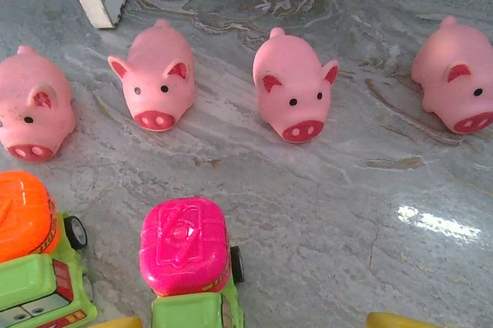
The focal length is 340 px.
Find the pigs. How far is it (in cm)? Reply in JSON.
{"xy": [294, 81], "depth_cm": 13.0}
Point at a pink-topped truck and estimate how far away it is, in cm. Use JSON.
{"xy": [186, 282], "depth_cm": 9.0}
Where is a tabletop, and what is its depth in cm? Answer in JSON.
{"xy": [361, 231], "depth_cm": 12.9}
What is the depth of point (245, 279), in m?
0.122
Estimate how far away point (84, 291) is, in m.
0.110
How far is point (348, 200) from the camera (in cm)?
13.5
